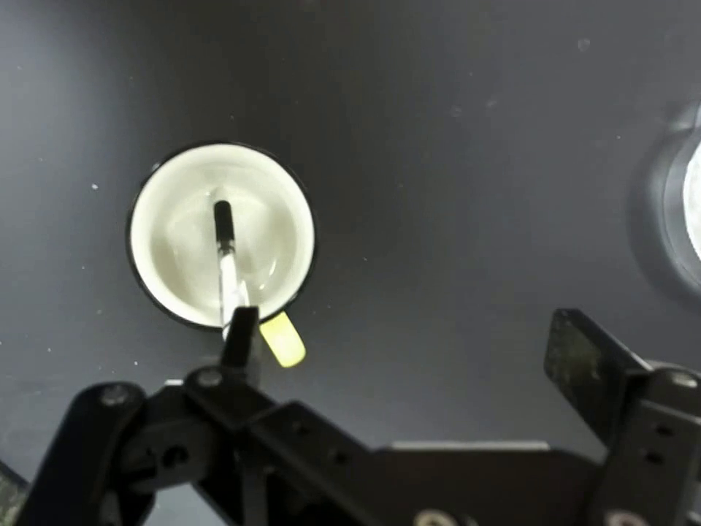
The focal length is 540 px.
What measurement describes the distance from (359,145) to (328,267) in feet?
0.287

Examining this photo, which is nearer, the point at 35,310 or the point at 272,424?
the point at 272,424

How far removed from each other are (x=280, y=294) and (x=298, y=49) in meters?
0.190

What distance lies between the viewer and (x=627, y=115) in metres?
0.425

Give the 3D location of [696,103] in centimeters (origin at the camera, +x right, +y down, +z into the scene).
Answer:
(26.8, -12.4, 44.1)

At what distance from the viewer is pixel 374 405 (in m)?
0.367

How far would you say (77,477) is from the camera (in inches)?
3.26

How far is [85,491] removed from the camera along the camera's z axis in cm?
8.0

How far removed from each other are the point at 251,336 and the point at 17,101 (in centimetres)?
28.7

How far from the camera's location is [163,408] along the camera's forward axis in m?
0.110

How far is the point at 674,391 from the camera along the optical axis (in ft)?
0.383

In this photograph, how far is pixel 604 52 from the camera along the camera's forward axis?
423 mm

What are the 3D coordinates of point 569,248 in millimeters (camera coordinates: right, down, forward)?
(160, -10, 408)

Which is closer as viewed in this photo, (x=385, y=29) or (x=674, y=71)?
(x=385, y=29)

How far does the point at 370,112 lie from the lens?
37.6cm

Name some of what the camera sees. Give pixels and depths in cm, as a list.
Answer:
- table (456,168): 39.0 cm
- handle (282,339): 28.2 cm
- cup (286,226): 27.0 cm

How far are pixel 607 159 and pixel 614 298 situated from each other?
0.104 metres
